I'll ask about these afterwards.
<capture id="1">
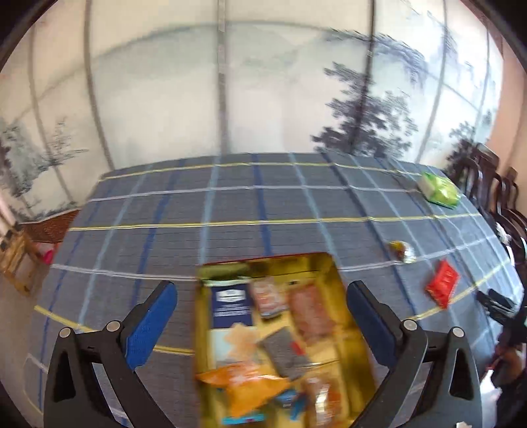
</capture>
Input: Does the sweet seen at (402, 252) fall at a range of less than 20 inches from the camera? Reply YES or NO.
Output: YES
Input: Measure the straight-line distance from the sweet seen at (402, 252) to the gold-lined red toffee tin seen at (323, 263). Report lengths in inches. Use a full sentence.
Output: The segment joining the sweet seen at (402, 252) and the gold-lined red toffee tin seen at (323, 263) has a length of 6.7 inches.
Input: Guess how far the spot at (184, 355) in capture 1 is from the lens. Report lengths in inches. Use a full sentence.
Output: Seen from the camera, the spot at (184, 355) in capture 1 lies at a depth of 7.8 inches.
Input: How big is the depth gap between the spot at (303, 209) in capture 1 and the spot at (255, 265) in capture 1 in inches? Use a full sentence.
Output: Along the depth axis, the spot at (303, 209) in capture 1 lies beyond the spot at (255, 265) in capture 1 by 5.3 inches.
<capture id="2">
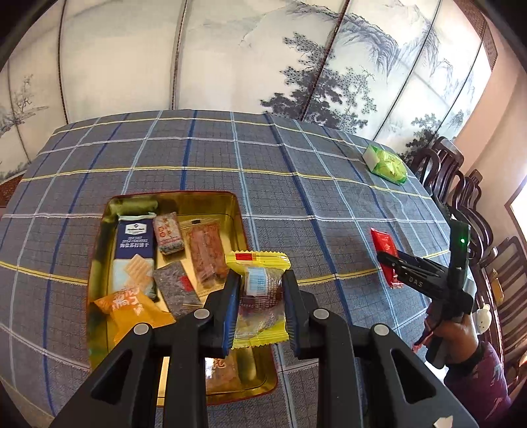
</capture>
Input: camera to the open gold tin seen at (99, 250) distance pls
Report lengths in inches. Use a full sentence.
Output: The scene depth at the open gold tin seen at (99, 250) is 7.0 inches.
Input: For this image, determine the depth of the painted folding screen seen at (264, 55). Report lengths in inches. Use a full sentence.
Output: The camera sees the painted folding screen seen at (264, 55) at a depth of 19.9 inches.
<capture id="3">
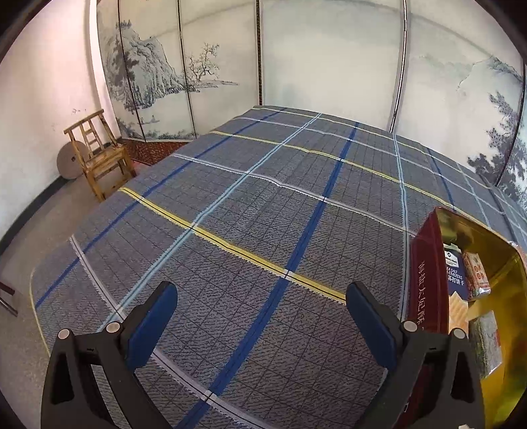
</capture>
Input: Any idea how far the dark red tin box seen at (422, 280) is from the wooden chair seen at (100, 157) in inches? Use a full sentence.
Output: A straight line from the dark red tin box seen at (422, 280) to the wooden chair seen at (100, 157) would be 76.5 inches long.
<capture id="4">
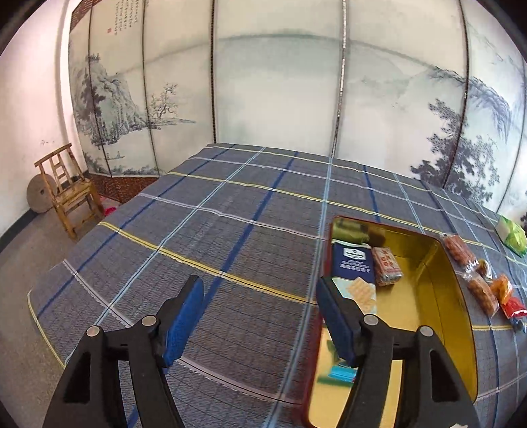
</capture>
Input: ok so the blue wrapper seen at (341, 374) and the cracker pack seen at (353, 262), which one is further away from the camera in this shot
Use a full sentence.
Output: Looking at the blue wrapper seen at (341, 374) and the cracker pack seen at (353, 262), the one further back is the cracker pack.
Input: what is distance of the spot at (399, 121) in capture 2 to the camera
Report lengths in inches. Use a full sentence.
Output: The z-distance from the camera to the spot at (399, 121) in capture 2 is 32.4 inches.
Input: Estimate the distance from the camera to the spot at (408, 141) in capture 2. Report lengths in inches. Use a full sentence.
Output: The distance between the camera and the spot at (408, 141) in capture 2 comes out to 37.6 inches.
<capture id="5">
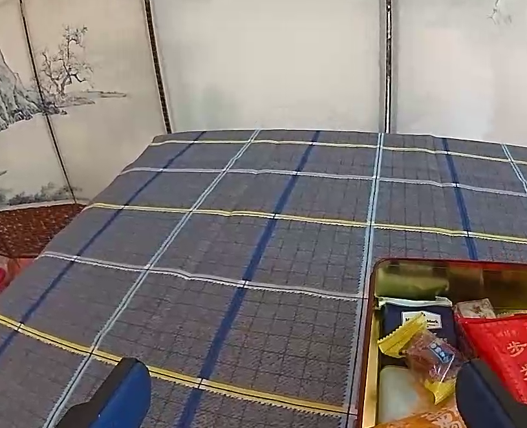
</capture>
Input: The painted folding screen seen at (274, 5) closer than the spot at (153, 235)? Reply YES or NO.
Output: NO
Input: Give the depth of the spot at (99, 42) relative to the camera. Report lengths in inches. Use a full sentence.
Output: The camera sees the spot at (99, 42) at a depth of 34.5 inches.
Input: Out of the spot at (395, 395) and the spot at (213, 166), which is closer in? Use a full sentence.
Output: Weighing the spot at (395, 395) against the spot at (213, 166) for camera distance, the nearer is the spot at (395, 395).
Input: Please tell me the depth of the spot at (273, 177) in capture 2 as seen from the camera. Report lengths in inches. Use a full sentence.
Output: The camera sees the spot at (273, 177) in capture 2 at a depth of 15.0 inches.
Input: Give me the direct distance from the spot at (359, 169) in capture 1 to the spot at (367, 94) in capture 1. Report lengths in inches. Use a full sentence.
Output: The spot at (367, 94) in capture 1 lies at a distance from the spot at (359, 169) in capture 1 of about 13.1 inches.
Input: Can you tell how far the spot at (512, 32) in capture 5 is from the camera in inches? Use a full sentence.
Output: In camera coordinates, the spot at (512, 32) in capture 5 has a depth of 23.1 inches.
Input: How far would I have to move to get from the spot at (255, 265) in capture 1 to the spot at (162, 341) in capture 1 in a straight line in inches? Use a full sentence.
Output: distance from the spot at (255, 265) in capture 1 to the spot at (162, 341) in capture 1 is roughly 6.4 inches
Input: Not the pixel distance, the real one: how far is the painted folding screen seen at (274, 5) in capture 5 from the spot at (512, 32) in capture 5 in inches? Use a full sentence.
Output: The vector from the painted folding screen seen at (274, 5) in capture 5 to the spot at (512, 32) in capture 5 has a length of 18.2 inches.
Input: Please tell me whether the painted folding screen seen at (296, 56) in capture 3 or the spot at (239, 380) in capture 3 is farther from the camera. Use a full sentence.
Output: From the camera's viewpoint, the farther of the painted folding screen seen at (296, 56) in capture 3 and the spot at (239, 380) in capture 3 is the painted folding screen seen at (296, 56) in capture 3.
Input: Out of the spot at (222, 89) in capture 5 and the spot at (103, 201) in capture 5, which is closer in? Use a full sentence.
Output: For the spot at (222, 89) in capture 5 versus the spot at (103, 201) in capture 5, closer to the camera is the spot at (103, 201) in capture 5.
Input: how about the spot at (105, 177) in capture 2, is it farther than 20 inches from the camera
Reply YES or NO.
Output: NO
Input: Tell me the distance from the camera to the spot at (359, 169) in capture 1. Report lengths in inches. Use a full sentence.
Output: The camera is separated from the spot at (359, 169) in capture 1 by 20.8 inches.
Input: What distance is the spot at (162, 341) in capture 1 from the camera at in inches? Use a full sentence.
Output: From the lens, the spot at (162, 341) in capture 1 is about 8.1 inches away.
